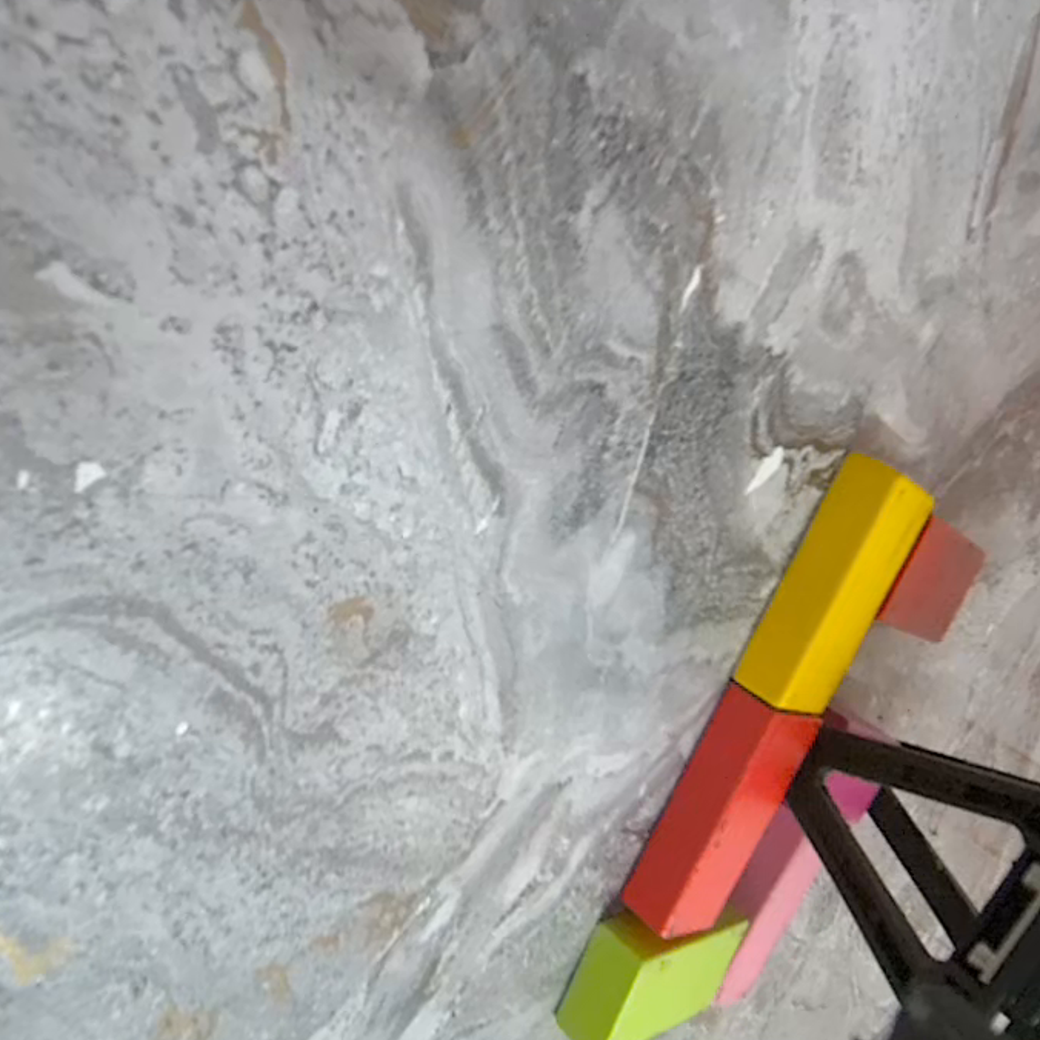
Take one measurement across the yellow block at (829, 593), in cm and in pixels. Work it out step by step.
Actual size ≈ 5.9 cm
Edges: (770, 705), (896, 471)
Size in the image = √((896 − 770)² + (705 − 471)²) = 266 px
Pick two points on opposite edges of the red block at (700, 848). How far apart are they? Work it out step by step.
Actual size ≈ 6.0 cm
Edges: (657, 933), (773, 709)
Size in the image = √((773 − 657)² + (933 − 709)²) = 252 px
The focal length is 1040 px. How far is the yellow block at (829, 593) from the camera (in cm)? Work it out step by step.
Depth = focal length × actual size ÷ size in the image = 1040 × 5.9 ÷ 266 = 23.1 cm
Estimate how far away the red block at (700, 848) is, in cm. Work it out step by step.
Depth = focal length × actual size ÷ size in the image = 1040 × 6.0 ÷ 252 = 24.8 cm
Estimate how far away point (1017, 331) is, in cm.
28.7
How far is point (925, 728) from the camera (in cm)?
39.1
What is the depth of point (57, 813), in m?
0.13
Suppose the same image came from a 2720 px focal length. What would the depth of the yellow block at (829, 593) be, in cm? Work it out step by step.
Depth = focal length × actual size ÷ size in the image = 2720 × 5.9 ÷ 266 = 60.3 cm
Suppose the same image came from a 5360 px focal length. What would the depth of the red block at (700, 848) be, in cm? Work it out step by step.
Depth = focal length × actual size ÷ size in the image = 5360 × 6.0 ÷ 252 = 127.6 cm
